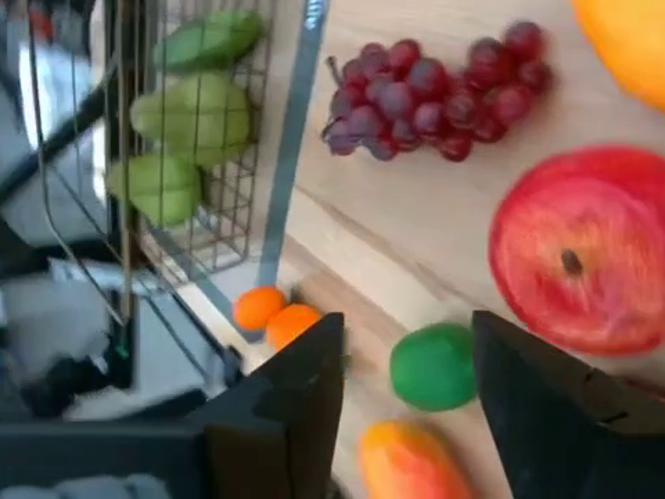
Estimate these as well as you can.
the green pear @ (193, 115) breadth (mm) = 78
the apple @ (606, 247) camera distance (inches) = 5.5
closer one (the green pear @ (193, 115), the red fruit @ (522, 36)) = red fruit
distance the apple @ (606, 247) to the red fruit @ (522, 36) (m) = 0.116
